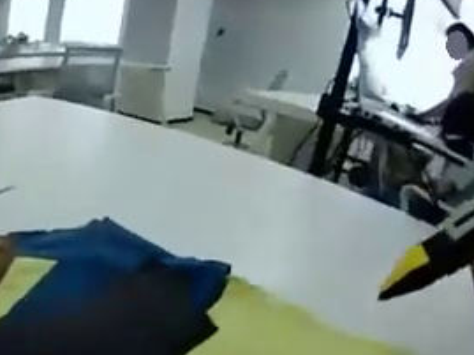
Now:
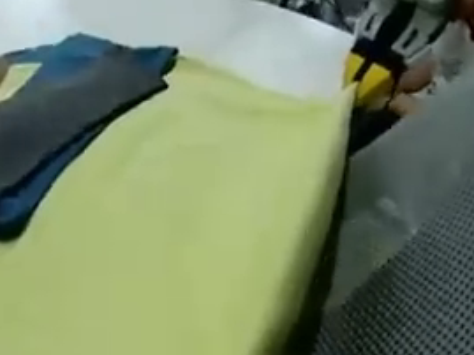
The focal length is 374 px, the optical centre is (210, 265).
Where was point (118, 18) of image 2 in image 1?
[202, 217]
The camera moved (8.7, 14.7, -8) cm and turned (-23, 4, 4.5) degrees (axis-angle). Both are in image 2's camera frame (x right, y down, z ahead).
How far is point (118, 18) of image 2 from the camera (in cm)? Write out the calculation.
In image 1: (202, 217)
Lens distortion: too large to triangulate
Depth by eye ≈ 45.4 cm
